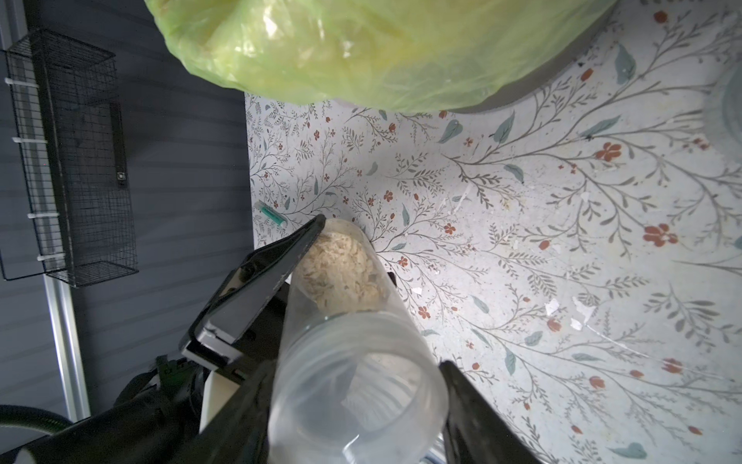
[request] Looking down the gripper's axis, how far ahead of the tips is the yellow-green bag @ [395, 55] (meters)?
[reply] Approximately 0.043 meters
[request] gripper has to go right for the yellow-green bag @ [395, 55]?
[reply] Yes
